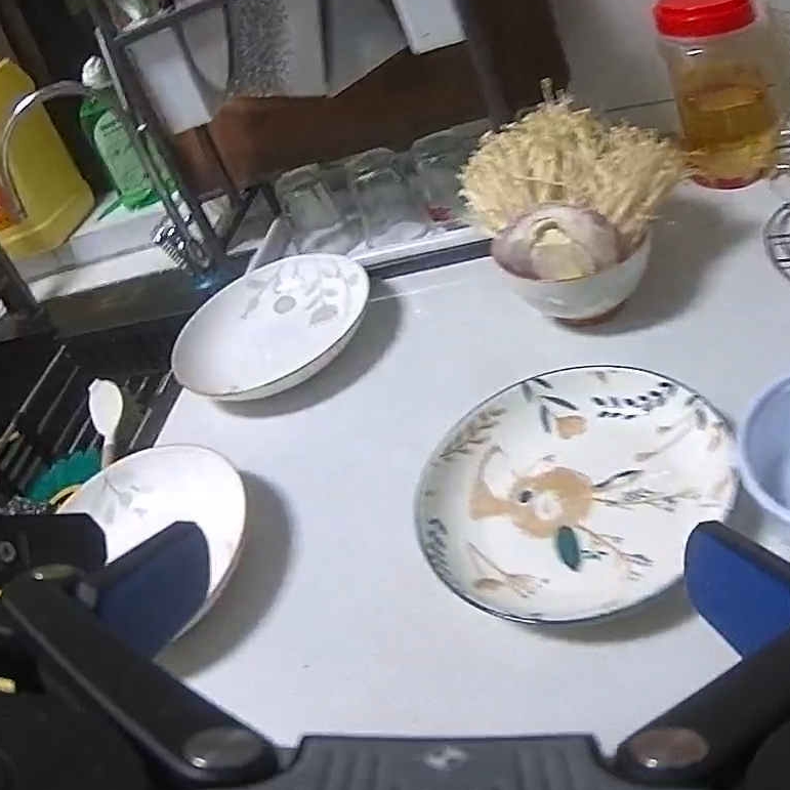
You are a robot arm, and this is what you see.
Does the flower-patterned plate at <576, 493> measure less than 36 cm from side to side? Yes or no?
yes
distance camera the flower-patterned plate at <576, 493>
That's 43.1 cm.
